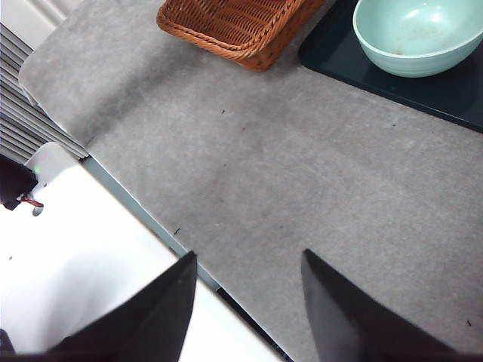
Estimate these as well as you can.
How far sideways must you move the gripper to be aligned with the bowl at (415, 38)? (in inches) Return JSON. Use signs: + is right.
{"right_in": 6.9}
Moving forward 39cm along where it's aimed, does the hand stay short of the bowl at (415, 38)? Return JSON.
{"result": false}
